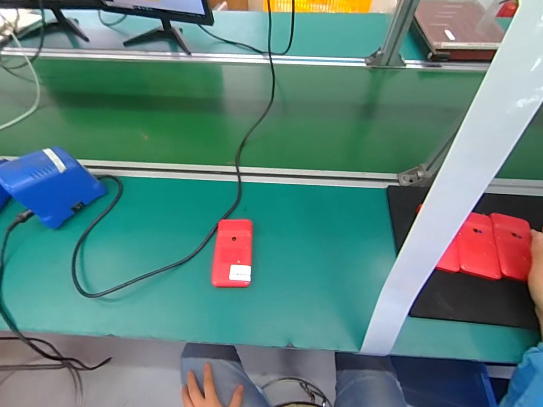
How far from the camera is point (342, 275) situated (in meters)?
0.468

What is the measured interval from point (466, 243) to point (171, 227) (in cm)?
53.7

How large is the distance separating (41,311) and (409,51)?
1.131m

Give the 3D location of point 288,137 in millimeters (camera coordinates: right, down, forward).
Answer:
(64, -240, 958)

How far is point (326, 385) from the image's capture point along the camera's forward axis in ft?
3.166

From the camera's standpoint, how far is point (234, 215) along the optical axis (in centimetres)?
51.6

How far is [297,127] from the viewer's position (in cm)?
94.8

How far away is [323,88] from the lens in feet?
2.889

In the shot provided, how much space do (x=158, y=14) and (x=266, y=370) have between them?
1279mm

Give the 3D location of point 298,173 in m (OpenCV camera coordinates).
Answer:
(0.058, -0.065, 0.565)

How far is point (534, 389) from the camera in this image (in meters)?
0.354

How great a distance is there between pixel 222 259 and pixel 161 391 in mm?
900

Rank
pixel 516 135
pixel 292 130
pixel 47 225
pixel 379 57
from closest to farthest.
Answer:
pixel 516 135
pixel 47 225
pixel 379 57
pixel 292 130

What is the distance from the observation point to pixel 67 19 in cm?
89.3

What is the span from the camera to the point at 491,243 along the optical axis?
456 millimetres

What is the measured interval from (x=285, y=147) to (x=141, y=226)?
2.000ft

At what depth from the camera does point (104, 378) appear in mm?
933

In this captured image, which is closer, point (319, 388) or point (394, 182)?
point (394, 182)

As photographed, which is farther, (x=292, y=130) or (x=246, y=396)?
(x=292, y=130)

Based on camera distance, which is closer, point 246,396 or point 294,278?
point 294,278

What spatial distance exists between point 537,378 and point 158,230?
2.074ft

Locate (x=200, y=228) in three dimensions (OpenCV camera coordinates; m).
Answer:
(-0.139, 0.049, 0.517)

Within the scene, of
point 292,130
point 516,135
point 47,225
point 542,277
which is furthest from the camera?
point 292,130
